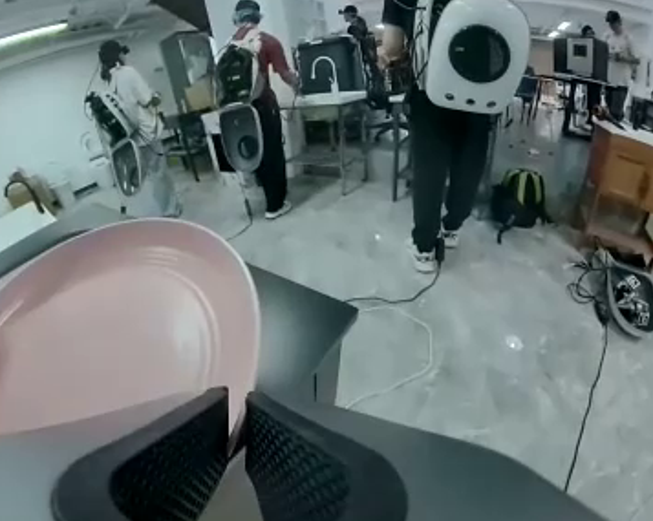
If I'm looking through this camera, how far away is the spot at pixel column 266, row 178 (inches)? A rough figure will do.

Close to 77 in.

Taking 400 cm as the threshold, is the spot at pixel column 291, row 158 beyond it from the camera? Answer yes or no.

no

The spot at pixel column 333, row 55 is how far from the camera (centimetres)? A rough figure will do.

Estimated at 227 cm.

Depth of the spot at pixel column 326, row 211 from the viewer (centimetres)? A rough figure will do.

About 213 cm from the camera.

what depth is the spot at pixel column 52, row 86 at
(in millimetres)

Somewhere near 2363 mm.

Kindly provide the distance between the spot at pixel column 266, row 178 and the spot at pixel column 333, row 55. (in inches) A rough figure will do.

Looks like 57 in.

